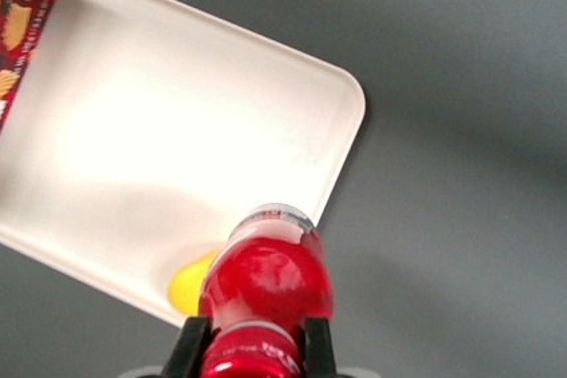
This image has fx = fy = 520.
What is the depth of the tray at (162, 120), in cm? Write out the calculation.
Physical size ≈ 27.4 cm
Opposite edges: (81, 280), (193, 9)
Size in the image = √((193 − 81)² + (280 − 9)²) = 293 px
Depth = focal length × physical size / size in the image = 520 × 27.4 / 293 = 48.6 cm
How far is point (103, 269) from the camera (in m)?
0.483
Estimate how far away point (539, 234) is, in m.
0.452
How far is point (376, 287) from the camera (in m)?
0.463
